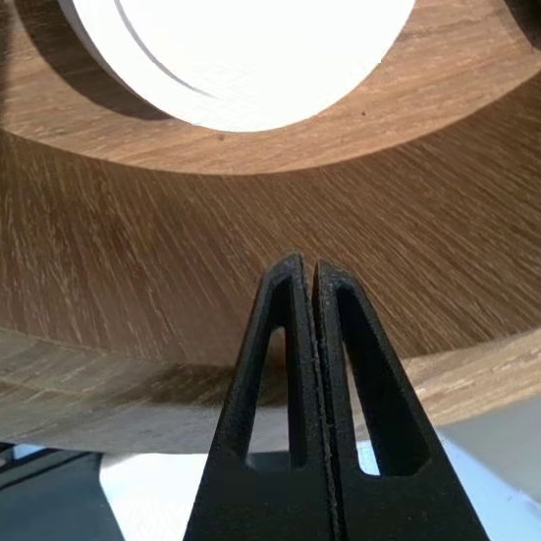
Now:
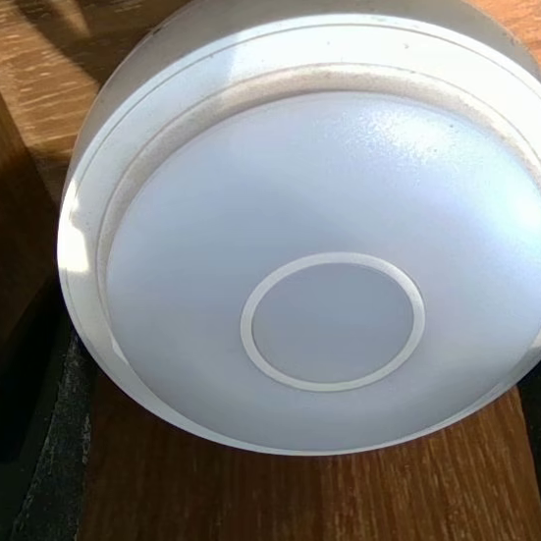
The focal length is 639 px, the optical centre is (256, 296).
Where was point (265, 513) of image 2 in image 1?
[160, 234]
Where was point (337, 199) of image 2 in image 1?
out of view
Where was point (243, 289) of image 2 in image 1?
out of view
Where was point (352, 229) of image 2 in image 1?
out of view
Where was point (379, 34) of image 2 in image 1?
out of view
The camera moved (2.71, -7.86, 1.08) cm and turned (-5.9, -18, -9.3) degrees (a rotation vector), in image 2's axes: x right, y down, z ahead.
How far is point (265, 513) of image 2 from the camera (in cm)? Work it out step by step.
Same point in image 1: (160, 234)
Lens distortion: small
With the camera's turn undone = (160, 234) rotated by (5.9, 18, 9.3) degrees = (379, 167)
Disparity in y = 167 - 513 = -346 px
Pixels from centre = 167 - 296 = -129 px
Depth = (focal length * move down - pixels from centre * move ahead) / disparity = (639 * (-7.86) - (-129) * 1.08) / (-346) = (-5022.54 - (-139.32)) / (-346) = -4883.22 / (-346) = 14.1 cm
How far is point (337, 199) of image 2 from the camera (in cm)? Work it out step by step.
Same point in image 1: out of view, so can't triangulate
Estimated depth ≈ 8.0 cm
